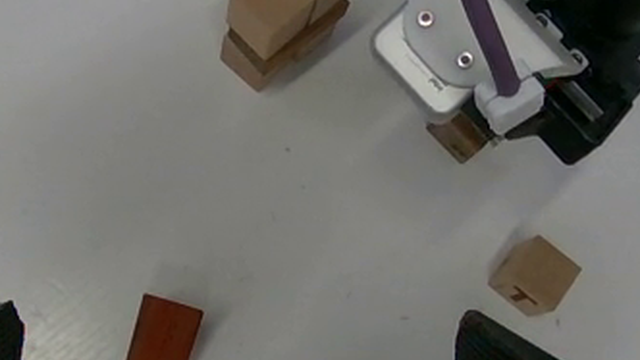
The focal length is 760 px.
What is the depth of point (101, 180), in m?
0.41
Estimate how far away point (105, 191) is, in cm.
40.4
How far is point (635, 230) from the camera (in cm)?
44.0
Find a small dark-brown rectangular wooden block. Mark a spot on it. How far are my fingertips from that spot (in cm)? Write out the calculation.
Where the fingertips would meet: pixel (233, 321), depth ~ 14.9 cm
Small dark-brown rectangular wooden block: pixel (164, 334), depth ~ 36.6 cm
Ahead = object depth - fingertip depth = 36.6 - 14.9 = 21.7 cm
Right of the fingertips ~ -4.2 cm
Down from the fingertips ~ 3.2 cm
Total distance = sqrt(ahead**2 + right**2 + down**2) = sqrt(21.7**2 + (-4.2)**2 + 3.2**2) = 22.3 cm
